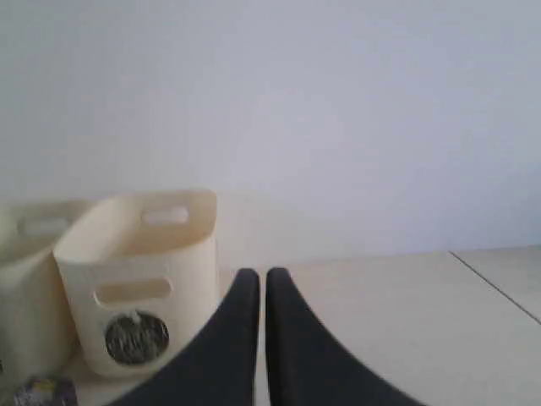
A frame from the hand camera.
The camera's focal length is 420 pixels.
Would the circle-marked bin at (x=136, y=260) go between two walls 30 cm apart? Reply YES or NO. YES
